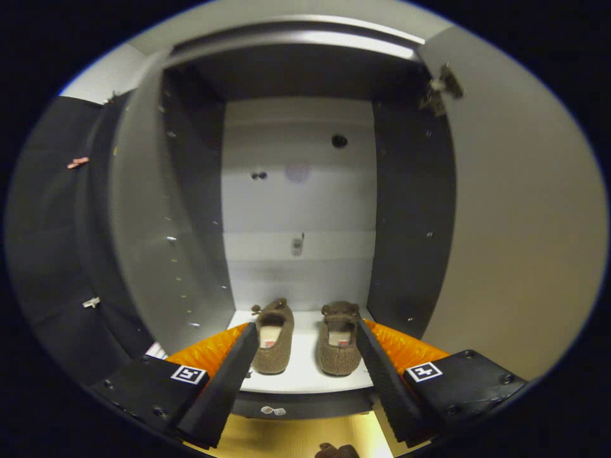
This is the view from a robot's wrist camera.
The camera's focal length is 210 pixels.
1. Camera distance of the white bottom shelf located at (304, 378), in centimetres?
26.1 cm or so.
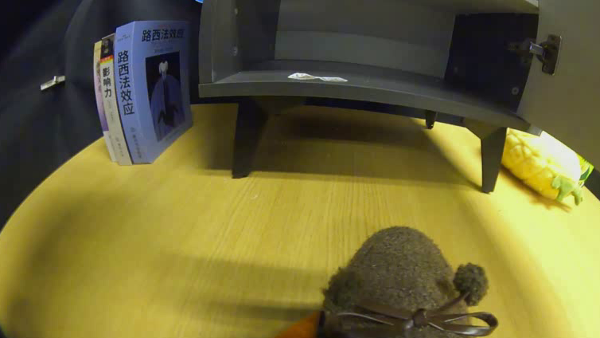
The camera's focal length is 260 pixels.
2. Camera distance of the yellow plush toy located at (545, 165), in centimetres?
26.9 cm or so.
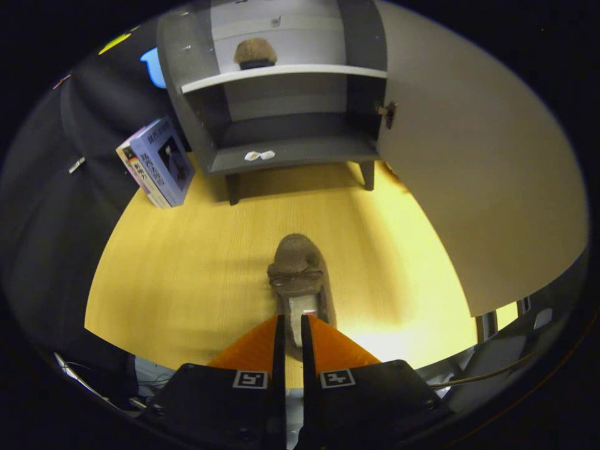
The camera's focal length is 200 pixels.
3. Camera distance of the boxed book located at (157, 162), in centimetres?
35.6 cm or so.
